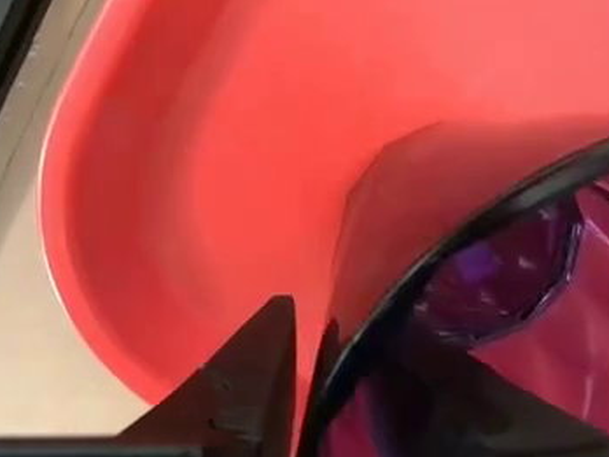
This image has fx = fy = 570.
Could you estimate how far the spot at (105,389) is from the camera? approx. 20.7 cm
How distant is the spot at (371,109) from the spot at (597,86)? approx. 7.1 cm
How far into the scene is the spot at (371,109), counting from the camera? approx. 18.3 cm
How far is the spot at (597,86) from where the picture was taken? approx. 18.2 cm
